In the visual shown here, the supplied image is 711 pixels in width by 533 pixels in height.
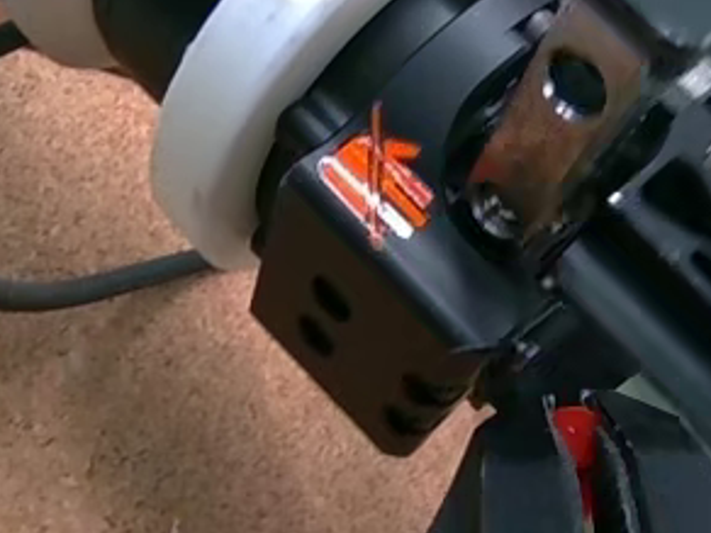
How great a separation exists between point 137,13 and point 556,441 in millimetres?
78

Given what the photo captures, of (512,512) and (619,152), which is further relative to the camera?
(619,152)

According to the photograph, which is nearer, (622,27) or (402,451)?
(622,27)

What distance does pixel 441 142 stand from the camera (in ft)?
0.336

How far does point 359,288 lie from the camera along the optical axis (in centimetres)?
10.4

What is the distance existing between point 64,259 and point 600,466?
166 mm

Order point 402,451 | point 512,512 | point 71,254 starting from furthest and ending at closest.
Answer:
1. point 71,254
2. point 402,451
3. point 512,512

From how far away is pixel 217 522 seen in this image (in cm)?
19.7

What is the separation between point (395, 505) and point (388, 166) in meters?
0.139

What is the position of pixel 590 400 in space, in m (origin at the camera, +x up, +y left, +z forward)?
(-0.014, -0.025, 0.097)

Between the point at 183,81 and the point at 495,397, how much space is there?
5.0 cm

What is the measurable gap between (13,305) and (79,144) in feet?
0.209

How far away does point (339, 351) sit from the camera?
0.115 metres

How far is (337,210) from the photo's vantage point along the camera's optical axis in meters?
0.100

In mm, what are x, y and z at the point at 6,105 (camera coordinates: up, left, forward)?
(39, 84, 247)

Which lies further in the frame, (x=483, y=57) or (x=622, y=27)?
(x=483, y=57)

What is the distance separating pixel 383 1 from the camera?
0.108 m

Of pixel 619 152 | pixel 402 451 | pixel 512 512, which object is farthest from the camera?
pixel 402 451

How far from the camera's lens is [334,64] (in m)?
0.108

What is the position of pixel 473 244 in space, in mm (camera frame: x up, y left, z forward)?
(2, -13, 101)

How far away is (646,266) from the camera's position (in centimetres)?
10.1

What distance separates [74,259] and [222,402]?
47 mm

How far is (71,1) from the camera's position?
13.2 cm
